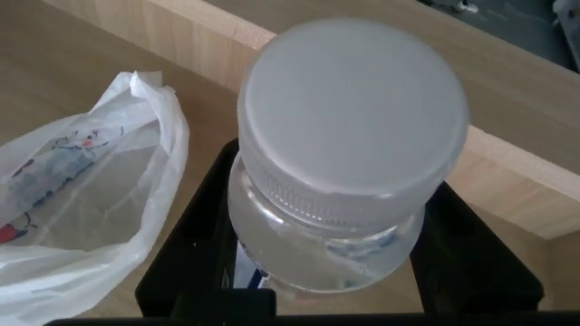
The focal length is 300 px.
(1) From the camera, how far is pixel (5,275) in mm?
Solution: 261 millimeters.
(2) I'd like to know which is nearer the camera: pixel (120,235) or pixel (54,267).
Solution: Pixel (54,267).
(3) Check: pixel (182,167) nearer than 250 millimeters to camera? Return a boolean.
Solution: False
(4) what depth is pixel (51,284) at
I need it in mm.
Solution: 281 millimeters.
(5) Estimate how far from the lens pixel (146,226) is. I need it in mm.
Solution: 334 millimeters.
